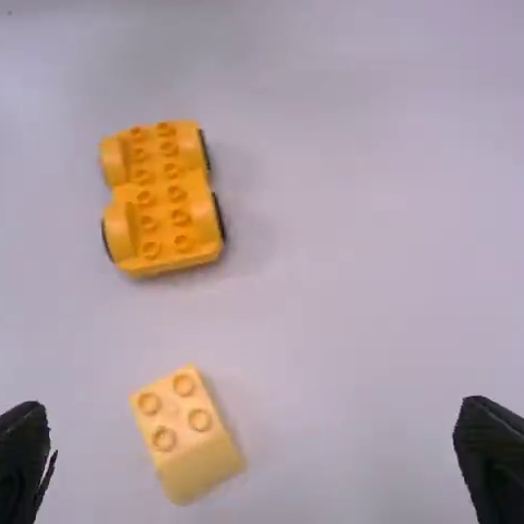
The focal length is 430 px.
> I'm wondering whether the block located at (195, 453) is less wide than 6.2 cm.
yep
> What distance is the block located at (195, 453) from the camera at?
I'd say 6.9 in.
